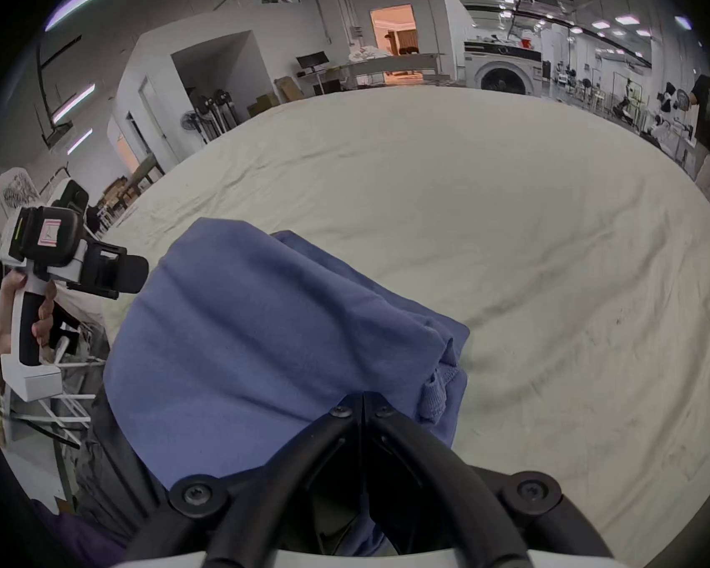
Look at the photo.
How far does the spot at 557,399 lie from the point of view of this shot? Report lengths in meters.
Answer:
Roughly 0.08 m.
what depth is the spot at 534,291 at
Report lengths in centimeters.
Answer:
Roughly 12 cm.
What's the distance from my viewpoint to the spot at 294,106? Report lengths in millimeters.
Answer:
Roughly 831 mm.
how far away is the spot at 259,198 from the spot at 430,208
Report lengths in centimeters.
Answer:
Roughly 21 cm.
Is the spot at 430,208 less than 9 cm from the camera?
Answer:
No.
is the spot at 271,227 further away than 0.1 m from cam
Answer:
Yes.
